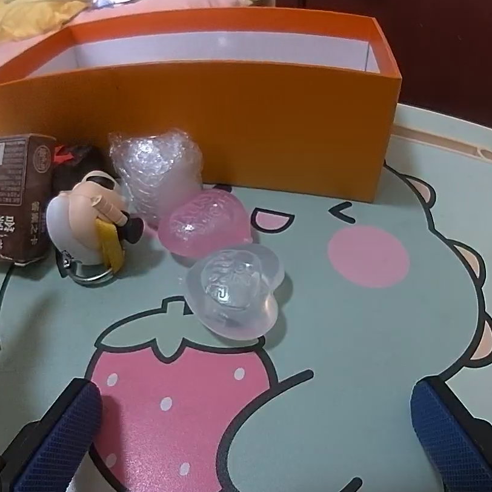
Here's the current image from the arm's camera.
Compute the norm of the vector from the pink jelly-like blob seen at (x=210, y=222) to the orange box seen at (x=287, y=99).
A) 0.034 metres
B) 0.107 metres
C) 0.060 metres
C

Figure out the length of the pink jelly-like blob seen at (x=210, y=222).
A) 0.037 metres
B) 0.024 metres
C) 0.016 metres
A

